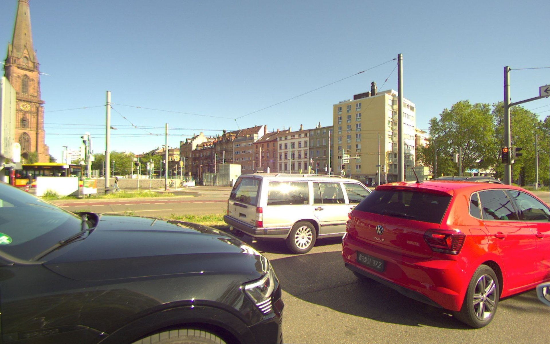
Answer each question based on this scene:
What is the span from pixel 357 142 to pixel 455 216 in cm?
7703

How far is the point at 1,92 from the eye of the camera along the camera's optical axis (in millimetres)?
6055

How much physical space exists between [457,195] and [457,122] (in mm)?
74906

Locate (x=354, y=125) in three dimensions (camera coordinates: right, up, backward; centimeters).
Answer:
(2125, 1290, -7767)

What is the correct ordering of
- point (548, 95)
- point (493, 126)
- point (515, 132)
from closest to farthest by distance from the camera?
point (548, 95), point (515, 132), point (493, 126)

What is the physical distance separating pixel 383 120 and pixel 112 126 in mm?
65099

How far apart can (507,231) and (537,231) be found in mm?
719

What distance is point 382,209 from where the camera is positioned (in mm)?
3261

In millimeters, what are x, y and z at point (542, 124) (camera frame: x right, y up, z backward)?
(63674, 11344, -67516)

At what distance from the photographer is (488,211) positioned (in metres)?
3.71

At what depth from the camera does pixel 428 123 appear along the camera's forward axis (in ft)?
241

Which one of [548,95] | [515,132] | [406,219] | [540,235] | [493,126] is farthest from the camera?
[493,126]

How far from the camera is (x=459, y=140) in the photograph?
65.3 meters

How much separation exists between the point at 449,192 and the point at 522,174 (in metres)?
91.2

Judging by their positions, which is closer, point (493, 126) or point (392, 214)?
point (392, 214)

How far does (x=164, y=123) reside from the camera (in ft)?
102

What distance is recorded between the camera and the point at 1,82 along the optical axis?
6.01 m

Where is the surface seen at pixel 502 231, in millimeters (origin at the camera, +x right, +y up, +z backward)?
(2479, -607, -3109)

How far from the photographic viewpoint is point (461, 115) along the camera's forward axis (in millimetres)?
63165

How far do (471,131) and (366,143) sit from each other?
22889 millimetres

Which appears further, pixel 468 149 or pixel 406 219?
pixel 468 149

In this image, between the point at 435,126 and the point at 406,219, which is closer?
the point at 406,219

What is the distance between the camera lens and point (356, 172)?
252 feet
